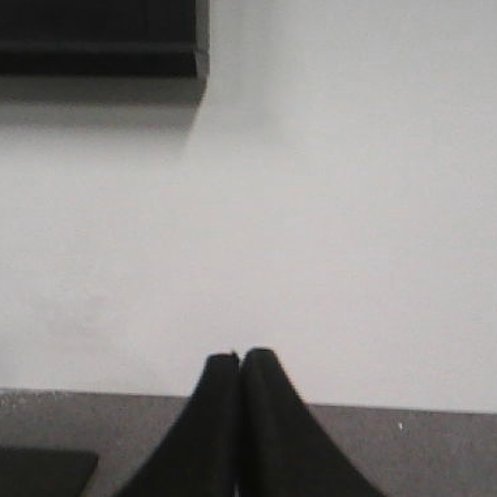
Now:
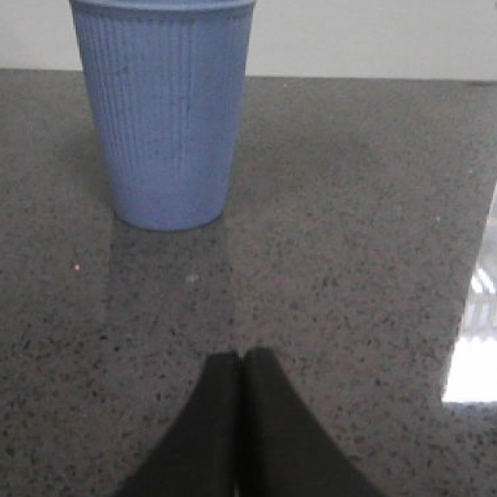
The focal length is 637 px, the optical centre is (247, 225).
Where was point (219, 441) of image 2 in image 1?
on the gripper
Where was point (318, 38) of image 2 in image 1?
[432, 374]
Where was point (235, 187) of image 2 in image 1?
out of view
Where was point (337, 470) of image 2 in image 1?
on the gripper
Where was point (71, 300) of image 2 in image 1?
out of view
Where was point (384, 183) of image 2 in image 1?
out of view
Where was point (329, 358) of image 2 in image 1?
out of view
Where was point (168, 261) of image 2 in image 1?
out of view
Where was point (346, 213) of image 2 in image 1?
out of view
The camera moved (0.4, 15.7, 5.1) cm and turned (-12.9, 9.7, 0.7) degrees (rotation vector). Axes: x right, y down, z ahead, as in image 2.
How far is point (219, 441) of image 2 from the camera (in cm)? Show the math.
Match in image 1: it moves with the camera, so can't triangulate
Estimated depth ≈ 7.8 cm
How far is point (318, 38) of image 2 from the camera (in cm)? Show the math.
Match in image 1: (432, 374)
Lens distortion: small
Corrected for the turn = (432, 374) rotated by (12.9, -9.7, -0.7) degrees = (317, 224)
Shift in y = 224 - 38 = 186 px
Pixels from centre = 224 - 225 = -1 px
Depth = (focal length * move down - pixels from centre * move ahead) / shift = (637 * 15.7 - (-1) * 5.1) / 186 = (10000.9 - (-5.1)) / 186 = 10006 / 186 = 53.8 cm
